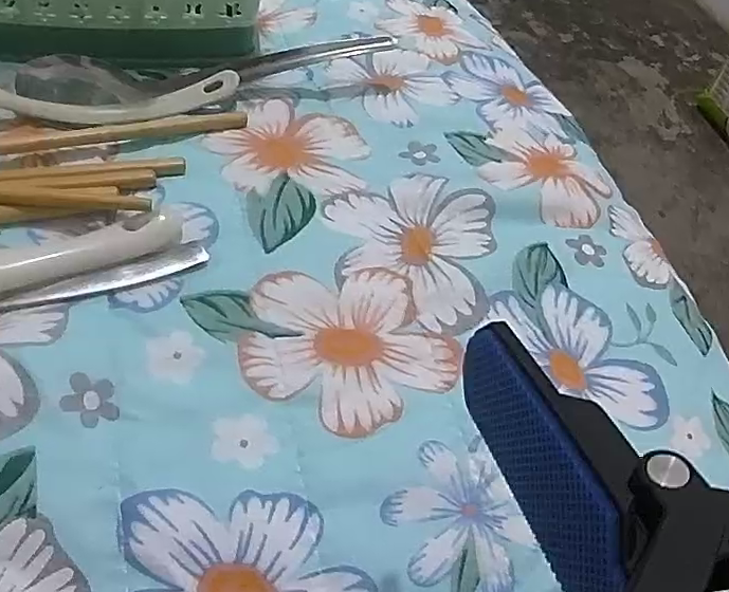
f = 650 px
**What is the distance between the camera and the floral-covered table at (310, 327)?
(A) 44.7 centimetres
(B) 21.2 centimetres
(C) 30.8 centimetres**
(B) 21.2 centimetres

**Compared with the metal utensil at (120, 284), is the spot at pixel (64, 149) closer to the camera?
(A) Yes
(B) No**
(B) No

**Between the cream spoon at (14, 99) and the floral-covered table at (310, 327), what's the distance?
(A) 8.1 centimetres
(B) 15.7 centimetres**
(B) 15.7 centimetres

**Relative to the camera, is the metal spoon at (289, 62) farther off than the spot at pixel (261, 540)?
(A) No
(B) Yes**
(B) Yes

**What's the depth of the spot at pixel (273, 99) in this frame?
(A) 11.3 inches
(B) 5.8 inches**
(A) 11.3 inches

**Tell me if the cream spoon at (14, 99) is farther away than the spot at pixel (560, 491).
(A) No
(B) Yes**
(B) Yes

